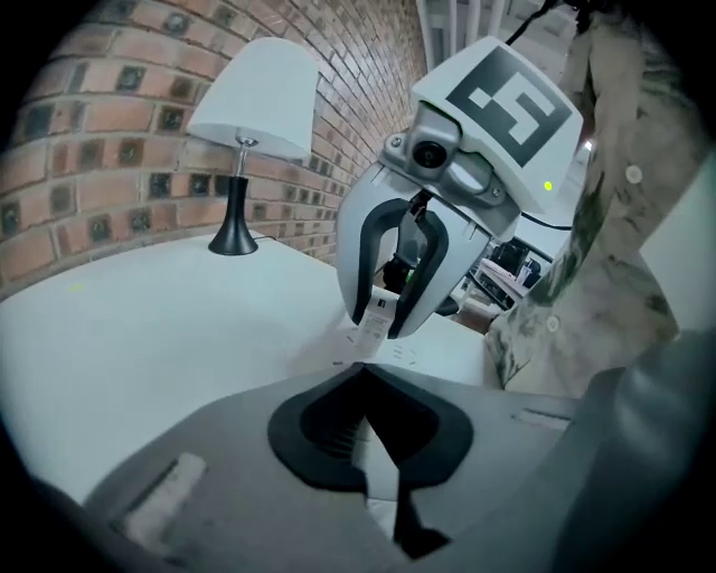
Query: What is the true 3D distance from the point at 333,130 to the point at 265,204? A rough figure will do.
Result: Around 37cm
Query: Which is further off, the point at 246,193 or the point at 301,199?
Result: The point at 301,199
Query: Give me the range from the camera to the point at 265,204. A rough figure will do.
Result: Around 40cm
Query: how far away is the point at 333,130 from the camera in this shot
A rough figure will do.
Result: Around 47cm
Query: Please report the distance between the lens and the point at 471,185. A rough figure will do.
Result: Around 9cm
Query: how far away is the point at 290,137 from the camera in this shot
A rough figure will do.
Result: Around 17cm
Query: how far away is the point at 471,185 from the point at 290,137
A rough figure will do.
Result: Around 22cm
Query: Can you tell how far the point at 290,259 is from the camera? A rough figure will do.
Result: Around 31cm
